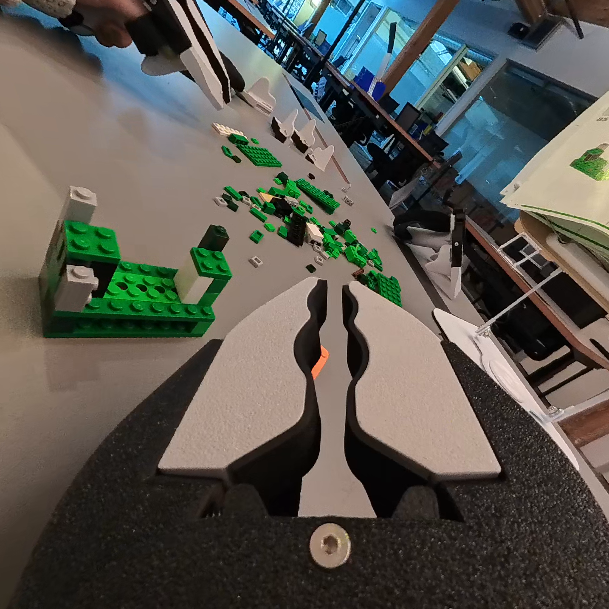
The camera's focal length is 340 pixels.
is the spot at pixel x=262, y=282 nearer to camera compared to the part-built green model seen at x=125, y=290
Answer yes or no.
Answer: no
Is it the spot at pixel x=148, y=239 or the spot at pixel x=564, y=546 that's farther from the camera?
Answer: The spot at pixel x=148, y=239, by depth.
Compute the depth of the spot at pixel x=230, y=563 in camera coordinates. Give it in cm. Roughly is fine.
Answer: Approximately 5cm.
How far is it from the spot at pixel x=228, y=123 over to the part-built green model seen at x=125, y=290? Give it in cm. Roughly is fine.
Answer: About 37cm apart.
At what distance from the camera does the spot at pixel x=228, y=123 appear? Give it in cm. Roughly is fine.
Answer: Approximately 45cm.
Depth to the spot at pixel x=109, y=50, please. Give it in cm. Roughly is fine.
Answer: Estimated at 37cm.
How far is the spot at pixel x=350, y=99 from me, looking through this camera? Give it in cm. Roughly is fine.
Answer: 394cm from the camera.
